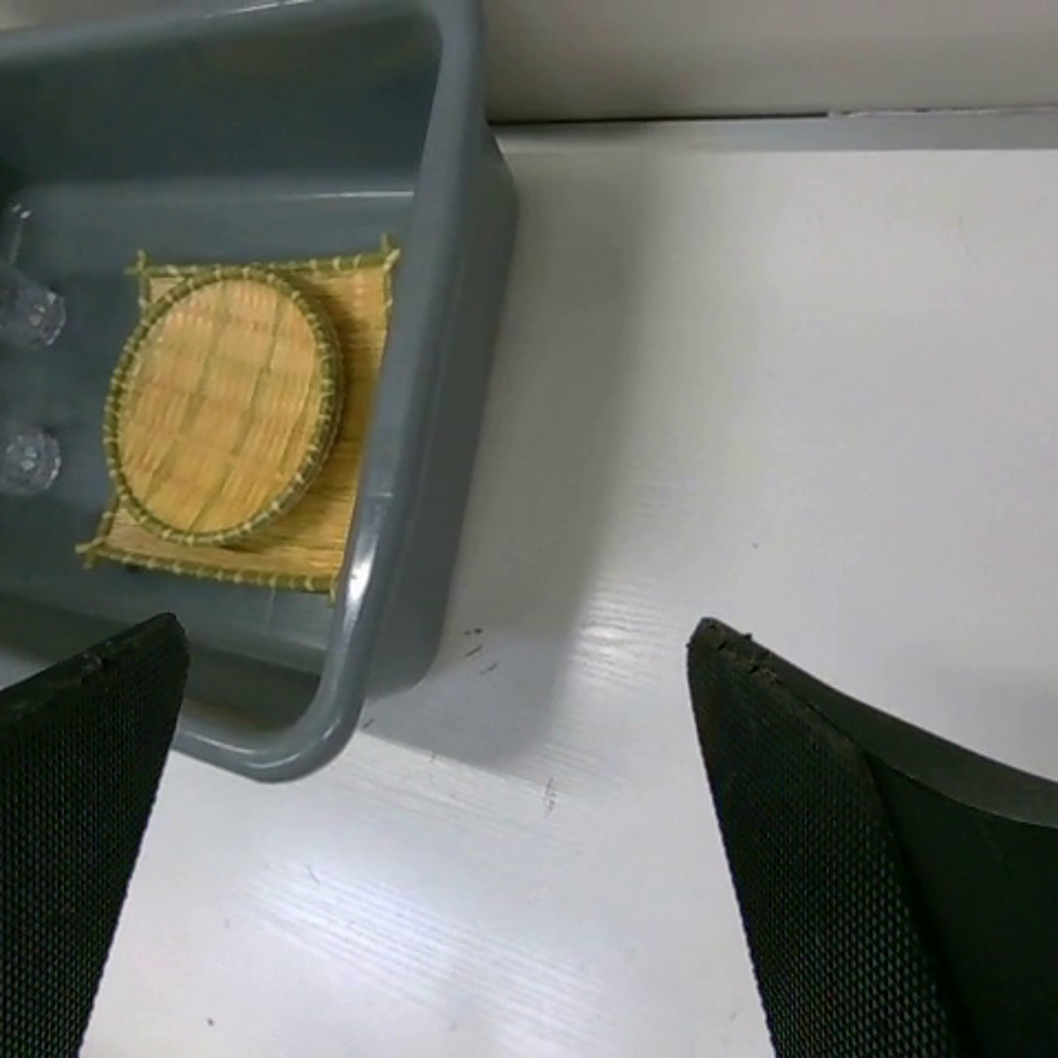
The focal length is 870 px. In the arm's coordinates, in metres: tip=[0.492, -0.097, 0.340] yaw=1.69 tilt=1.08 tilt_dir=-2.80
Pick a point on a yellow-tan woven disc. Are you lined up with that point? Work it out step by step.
Yellow-tan woven disc: pixel (225, 384)
Spot straight below the gripper: (708, 655)
Error right in the picture ~ -0.286 m
Error up in the picture ~ 0.170 m
Picture right, in the arm's axes = (cos(yaw), sin(yaw)) = (cos(1.69), sin(1.69)) = (-0.119, 0.993)
Picture up, in the arm's axes = (-sin(yaw), cos(yaw)) = (-0.993, -0.119)
Move = error right * picture right + error up * picture up = -0.286 * (-0.119, 0.993) + 0.170 * (-0.993, -0.119) = (-0.135, -0.304) m
New position = tip + move = (0.492, -0.097) + (-0.135, -0.304) = (0.357, -0.401) m
Distance to move = sqrt((-0.135)**2 + (-0.304)**2) = 0.333 m
Lined up (within 0.02 m)? 0.333 >= 0.02, so no
